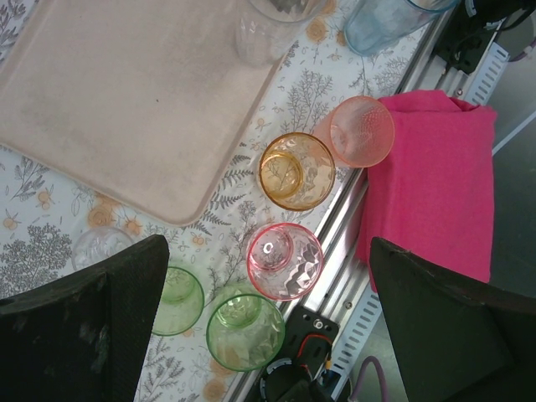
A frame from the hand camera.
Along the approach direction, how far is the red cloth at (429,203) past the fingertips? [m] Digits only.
0.192
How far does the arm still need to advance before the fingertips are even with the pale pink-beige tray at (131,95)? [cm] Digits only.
26.8
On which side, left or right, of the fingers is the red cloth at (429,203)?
right
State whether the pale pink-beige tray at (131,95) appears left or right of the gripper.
left
